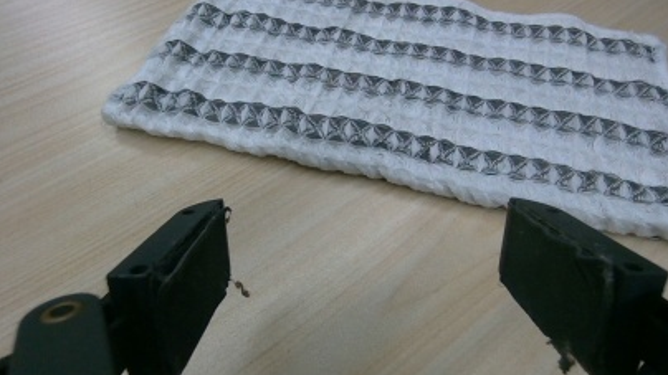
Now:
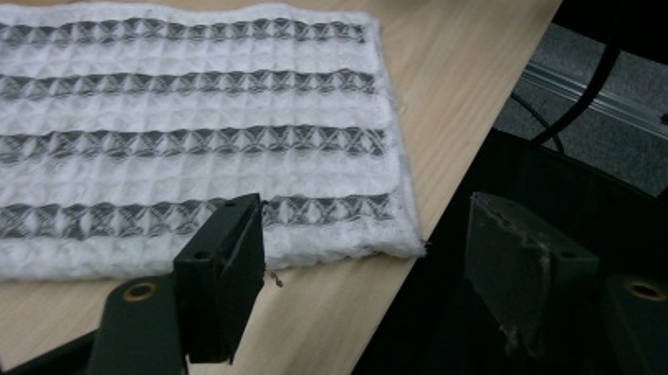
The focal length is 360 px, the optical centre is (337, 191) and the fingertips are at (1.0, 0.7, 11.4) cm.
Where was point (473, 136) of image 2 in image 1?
out of view
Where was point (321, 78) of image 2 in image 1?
[614, 85]
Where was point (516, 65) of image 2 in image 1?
out of view
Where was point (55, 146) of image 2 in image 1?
[404, 90]
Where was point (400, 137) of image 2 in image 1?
out of view
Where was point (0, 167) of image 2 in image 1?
[364, 96]
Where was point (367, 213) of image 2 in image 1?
out of view
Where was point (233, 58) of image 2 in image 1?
[533, 53]
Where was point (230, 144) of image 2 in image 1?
[540, 120]
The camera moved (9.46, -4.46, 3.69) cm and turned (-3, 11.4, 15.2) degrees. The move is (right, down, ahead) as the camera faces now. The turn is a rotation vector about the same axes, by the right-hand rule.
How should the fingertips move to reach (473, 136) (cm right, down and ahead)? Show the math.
Same point in image 1: out of view, so can't triangulate
Depth ≈ 15.8 cm
Right of the camera = (x - centre x) × depth / focal length = (473 - 337) × 15.8 / 360 = 6.0 cm
Down from the camera = (y - centre y) × depth / focal length = (136 - 191) × 15.8 / 360 = -2.4 cm
From the fingertips = (right, down, depth) - fingertips = (6.0, -2.4, 15.8) - (1.0, 0.7, 11.4) = (5.0, -3.1, 4.4) cm
If I closed now, would that point be between the fingertips? no
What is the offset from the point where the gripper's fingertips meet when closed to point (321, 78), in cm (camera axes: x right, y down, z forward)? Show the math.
Same point in image 1: (614, 85)
Lens distortion: small
Without the rotation = (614, 85) rotated by (3, -11.4, -15.2) degrees = (484, 23)
Shift in x = 484 - 321 = 163 px
Pixels from centre = 484 - 337 = 147 px
Depth = (focal length × move right - pixels from centre × move ahead) / shift = (360 × 9.46 - 147 × 3.69) / 163 = (3405.6 - 542.43) / 163 = 2863.17 / 163 = 17.6 cm
Right of the camera = (x - centre x) × depth / focal length = (321 - 337) × 17.6 / 360 = -0.8 cm
Down from the camera = (y - centre y) × depth / focal length = (78 - 191) × 17.6 / 360 = -5.5 cm
From the fingertips = (right, down, depth) - fingertips = (-0.8, -5.5, 17.6) - (1.0, 0.7, 11.4) = (-1.8, -6.2, 6.2) cm
If I closed now, would that point be between the fingertips? no
